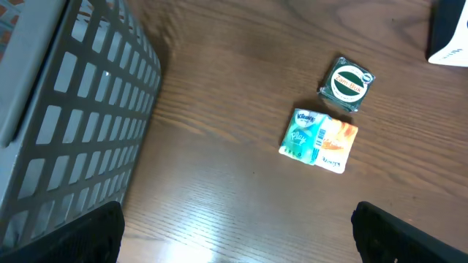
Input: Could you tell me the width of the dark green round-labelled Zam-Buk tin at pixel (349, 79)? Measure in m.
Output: 0.06
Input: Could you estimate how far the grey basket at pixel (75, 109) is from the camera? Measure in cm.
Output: 18
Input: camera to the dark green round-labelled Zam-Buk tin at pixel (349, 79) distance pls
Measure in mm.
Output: 360
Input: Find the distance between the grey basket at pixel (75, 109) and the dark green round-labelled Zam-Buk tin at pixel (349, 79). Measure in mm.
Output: 352
